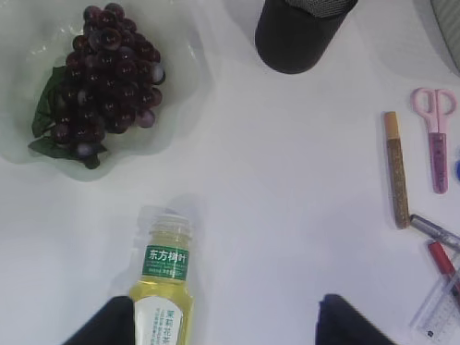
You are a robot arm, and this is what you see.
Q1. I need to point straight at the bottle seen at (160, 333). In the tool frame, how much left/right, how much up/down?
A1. 0.052m left, 0.162m down.

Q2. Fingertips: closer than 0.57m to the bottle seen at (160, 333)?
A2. Yep.

